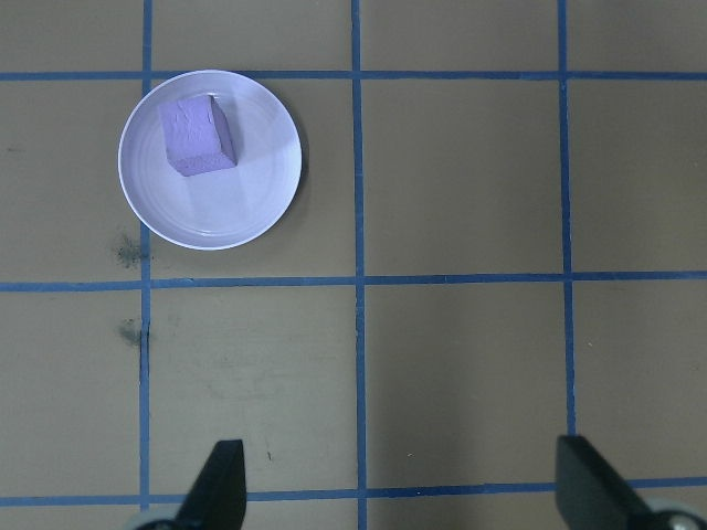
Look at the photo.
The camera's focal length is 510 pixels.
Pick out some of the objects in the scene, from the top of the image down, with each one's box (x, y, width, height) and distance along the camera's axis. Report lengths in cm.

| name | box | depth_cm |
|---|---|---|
| white plate | [118, 71, 184, 179] | 57.7 |
| purple cube | [159, 95, 76, 82] | 52.1 |

